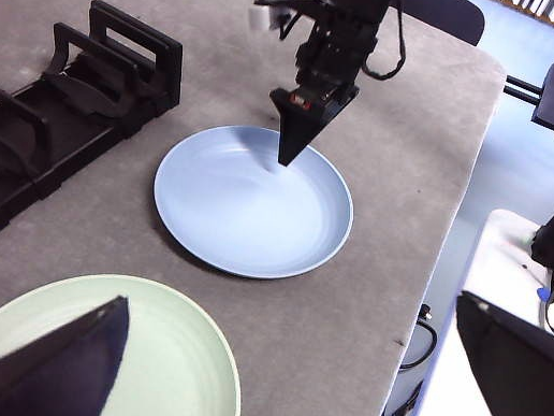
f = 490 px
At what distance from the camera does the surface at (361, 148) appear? 606 mm
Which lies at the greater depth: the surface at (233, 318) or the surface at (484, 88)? The surface at (484, 88)
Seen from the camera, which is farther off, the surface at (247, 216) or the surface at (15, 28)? The surface at (15, 28)
